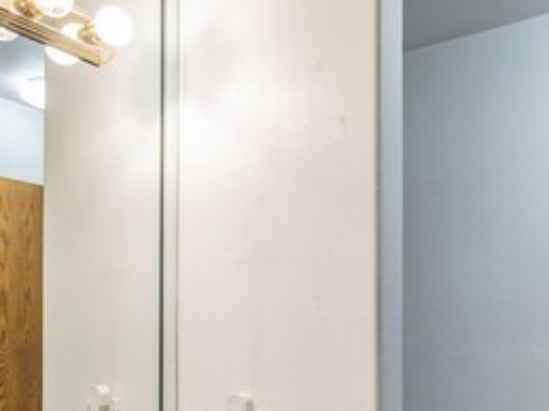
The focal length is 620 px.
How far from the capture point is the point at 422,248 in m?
2.38

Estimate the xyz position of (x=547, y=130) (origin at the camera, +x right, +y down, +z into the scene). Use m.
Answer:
(0.96, -0.26, 2.14)

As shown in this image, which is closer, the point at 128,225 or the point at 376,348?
the point at 376,348

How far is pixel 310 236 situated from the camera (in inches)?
55.2

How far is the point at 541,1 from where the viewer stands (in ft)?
6.99

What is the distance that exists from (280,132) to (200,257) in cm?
38

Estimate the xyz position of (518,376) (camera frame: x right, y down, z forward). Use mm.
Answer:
(865, 602, 2057)

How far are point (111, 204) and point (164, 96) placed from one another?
12.9 inches

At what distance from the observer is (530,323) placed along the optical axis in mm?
2065

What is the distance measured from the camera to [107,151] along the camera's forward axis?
1.68 metres

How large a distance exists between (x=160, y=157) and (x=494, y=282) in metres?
1.26

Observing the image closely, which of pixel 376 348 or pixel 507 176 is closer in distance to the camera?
pixel 376 348

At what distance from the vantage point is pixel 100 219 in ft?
5.38

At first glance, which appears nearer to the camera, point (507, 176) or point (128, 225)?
point (128, 225)

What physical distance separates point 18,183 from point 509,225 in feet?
5.19

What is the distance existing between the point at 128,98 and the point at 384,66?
703 mm

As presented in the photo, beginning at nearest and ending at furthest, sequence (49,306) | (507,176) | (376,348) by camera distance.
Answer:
(376,348), (49,306), (507,176)

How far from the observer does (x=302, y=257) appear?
1409mm

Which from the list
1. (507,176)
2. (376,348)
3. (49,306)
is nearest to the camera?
(376,348)

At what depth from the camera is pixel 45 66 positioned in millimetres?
1581

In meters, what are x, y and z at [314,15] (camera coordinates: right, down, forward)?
(0.10, -0.42, 1.48)

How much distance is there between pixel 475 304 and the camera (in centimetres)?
220

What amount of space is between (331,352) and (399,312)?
7.1 inches
